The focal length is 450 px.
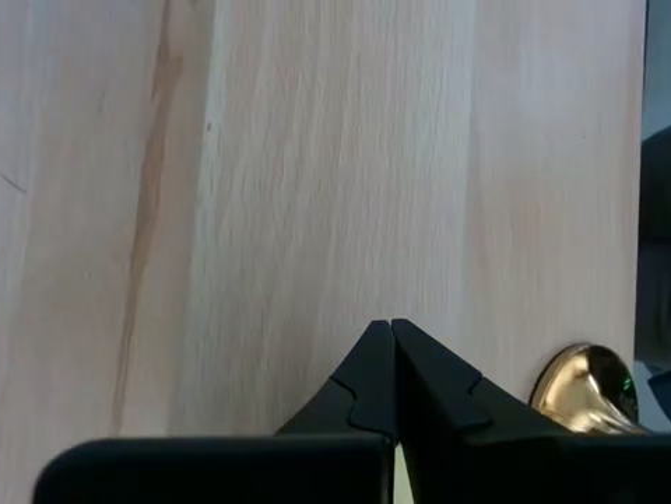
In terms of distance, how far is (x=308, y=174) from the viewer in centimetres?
12.7

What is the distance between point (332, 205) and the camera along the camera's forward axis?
130 mm

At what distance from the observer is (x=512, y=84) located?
6.58 inches

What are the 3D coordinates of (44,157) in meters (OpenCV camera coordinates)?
(-0.142, -0.046, 0.221)

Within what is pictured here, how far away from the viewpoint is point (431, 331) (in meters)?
0.146

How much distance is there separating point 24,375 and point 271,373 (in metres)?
0.163

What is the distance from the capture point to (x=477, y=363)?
0.511ft

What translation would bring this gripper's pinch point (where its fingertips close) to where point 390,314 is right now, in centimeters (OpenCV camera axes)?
(0.5, -0.1, 3.0)

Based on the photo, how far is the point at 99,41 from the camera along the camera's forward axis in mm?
233

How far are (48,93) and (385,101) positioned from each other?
0.179 meters

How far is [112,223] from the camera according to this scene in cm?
23.4

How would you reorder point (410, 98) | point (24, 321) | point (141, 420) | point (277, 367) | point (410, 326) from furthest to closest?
point (141, 420), point (24, 321), point (410, 98), point (277, 367), point (410, 326)

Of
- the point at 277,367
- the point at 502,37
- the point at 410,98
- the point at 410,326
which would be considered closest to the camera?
the point at 410,326

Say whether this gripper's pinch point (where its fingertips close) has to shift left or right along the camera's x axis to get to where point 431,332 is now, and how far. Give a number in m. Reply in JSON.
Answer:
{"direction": "right", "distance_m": 0.019}

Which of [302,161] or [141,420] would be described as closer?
[302,161]

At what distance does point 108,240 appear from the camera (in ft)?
0.764

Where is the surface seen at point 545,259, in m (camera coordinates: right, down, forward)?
(0.082, 0.003, 0.174)

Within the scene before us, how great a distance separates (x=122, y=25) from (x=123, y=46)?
1.1cm

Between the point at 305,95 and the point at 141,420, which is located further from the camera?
the point at 141,420

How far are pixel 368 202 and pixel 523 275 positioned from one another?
0.073m

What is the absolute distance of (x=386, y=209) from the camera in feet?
0.456

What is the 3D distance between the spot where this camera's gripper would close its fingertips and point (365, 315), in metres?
0.026

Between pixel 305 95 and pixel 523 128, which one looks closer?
pixel 305 95

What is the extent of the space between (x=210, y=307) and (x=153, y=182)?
155 mm

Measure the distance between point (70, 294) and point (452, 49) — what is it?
8.10 inches

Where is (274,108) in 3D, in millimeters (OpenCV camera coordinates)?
(-16, -39, 123)

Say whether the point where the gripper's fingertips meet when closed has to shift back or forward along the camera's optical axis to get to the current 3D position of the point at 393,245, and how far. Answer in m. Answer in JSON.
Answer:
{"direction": "forward", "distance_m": 0.031}
